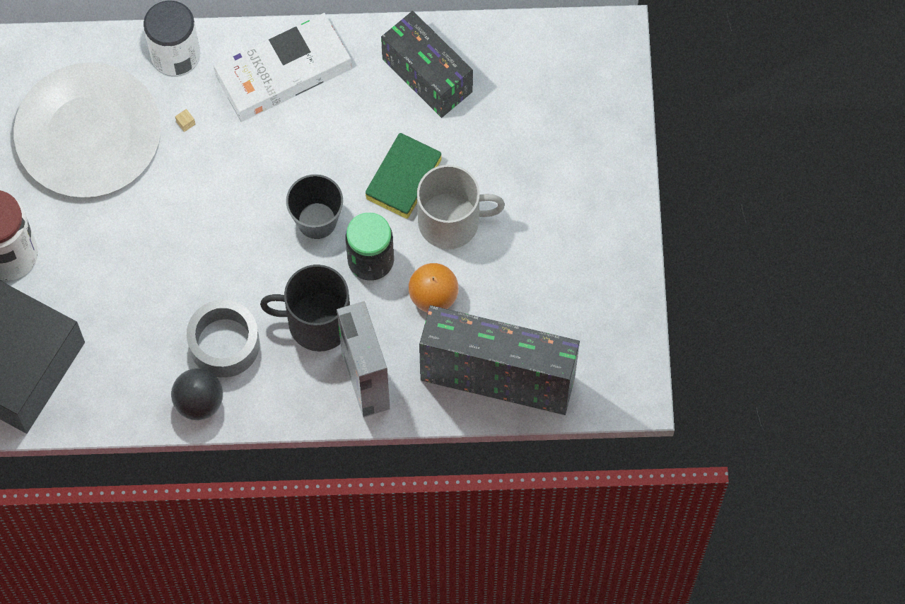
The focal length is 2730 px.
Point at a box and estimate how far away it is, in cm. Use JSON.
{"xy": [498, 360], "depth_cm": 374.3}
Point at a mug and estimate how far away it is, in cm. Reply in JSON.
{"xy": [312, 306], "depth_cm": 393.3}
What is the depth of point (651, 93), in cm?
405.4
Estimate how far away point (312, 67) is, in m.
4.03
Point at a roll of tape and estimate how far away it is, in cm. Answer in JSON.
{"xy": [213, 315], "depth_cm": 390.6}
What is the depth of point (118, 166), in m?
4.00
